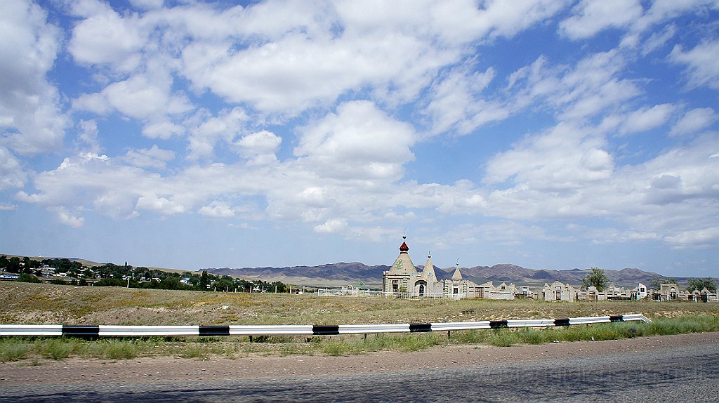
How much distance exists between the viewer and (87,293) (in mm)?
49844

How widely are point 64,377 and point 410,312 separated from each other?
25309mm

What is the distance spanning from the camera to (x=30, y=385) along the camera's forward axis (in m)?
8.22

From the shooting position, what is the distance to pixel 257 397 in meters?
7.59

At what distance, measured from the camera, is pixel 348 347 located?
13797 mm

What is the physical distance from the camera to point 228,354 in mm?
12625

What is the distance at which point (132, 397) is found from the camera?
24.4 ft

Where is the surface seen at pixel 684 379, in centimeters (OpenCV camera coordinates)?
(632, 346, 955)

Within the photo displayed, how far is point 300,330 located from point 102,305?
35.0 meters

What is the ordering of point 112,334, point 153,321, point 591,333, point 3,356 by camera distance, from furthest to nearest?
point 153,321
point 591,333
point 112,334
point 3,356

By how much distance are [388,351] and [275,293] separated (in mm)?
46894

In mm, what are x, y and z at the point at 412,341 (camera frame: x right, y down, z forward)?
(1634, 4317, 15125)

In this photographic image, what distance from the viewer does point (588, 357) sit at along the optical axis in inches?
511

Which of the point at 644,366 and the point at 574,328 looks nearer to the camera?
the point at 644,366

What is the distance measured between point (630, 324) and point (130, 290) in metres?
50.6

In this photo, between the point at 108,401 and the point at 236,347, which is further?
the point at 236,347

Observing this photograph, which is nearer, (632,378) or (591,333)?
(632,378)

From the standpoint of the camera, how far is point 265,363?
11.5 metres

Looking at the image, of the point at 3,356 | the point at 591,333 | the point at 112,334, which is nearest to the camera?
the point at 3,356

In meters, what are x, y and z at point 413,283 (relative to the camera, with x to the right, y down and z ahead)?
(6.50, 9.90, 59.41)

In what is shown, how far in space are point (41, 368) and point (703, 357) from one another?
51.9ft

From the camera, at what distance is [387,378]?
31.4 feet

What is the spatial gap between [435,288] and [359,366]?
47215 mm
